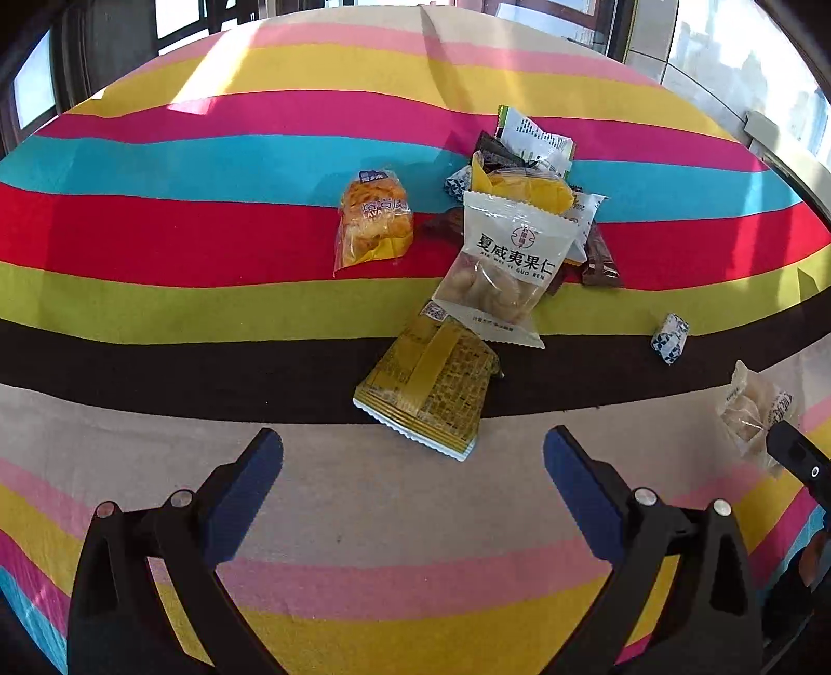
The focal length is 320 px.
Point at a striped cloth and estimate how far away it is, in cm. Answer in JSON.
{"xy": [208, 233], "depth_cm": 17.5}
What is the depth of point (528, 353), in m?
0.157
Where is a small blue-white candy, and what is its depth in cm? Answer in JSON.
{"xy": [671, 337], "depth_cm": 15.3}
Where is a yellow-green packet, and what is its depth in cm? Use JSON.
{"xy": [430, 385], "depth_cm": 12.0}
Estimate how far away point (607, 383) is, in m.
0.148
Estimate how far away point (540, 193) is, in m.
0.159
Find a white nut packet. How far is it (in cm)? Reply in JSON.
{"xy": [506, 259], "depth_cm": 15.7}
